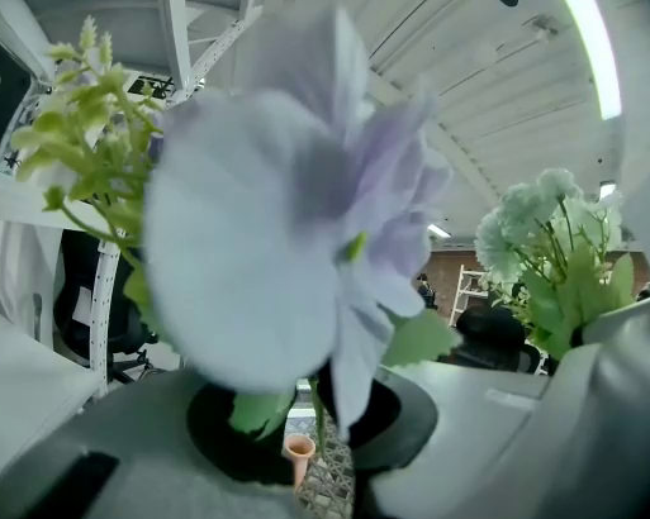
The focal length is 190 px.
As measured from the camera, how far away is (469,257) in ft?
13.20

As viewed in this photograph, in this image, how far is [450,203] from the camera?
120.11 inches

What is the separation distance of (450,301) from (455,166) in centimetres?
317.1

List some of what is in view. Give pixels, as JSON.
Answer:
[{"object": "vase", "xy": [298, 455]}]

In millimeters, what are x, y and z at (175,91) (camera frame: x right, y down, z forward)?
(-369, -435, 298)

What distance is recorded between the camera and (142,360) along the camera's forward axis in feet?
2.21

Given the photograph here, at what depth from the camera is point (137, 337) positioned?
56.9cm

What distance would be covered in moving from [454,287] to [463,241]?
1158 millimetres

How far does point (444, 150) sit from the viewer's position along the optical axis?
1.80 m

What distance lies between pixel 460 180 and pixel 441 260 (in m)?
2.57

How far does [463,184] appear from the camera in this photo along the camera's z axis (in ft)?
8.03

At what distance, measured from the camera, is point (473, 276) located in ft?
12.53

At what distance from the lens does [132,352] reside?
1.834 ft

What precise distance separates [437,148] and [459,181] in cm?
98.8

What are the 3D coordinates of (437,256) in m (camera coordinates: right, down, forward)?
(2.854, -0.061, 4.594)
